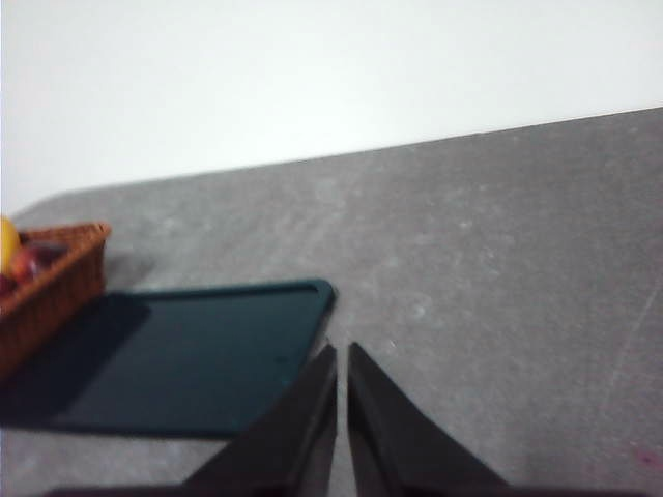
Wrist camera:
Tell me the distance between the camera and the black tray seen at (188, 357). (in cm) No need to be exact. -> 37 centimetres
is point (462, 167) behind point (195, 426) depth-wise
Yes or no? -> yes
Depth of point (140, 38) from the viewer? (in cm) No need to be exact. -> 74 centimetres
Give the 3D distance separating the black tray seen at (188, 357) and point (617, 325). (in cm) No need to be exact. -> 31 centimetres
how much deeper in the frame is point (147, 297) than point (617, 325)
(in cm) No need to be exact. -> 18 centimetres
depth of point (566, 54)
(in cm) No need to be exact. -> 60 centimetres
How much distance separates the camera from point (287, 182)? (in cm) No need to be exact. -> 69 centimetres
